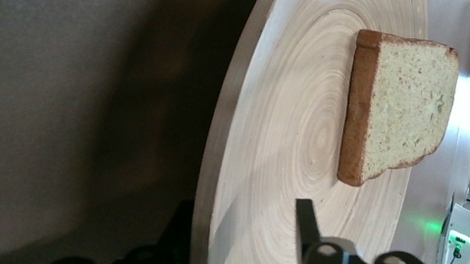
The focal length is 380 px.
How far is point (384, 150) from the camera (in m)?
0.300
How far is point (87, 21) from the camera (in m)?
0.121
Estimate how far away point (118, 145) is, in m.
0.138
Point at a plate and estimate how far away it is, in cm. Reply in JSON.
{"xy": [288, 92], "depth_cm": 20.6}
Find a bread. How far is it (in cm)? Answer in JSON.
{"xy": [401, 102], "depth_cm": 30.3}
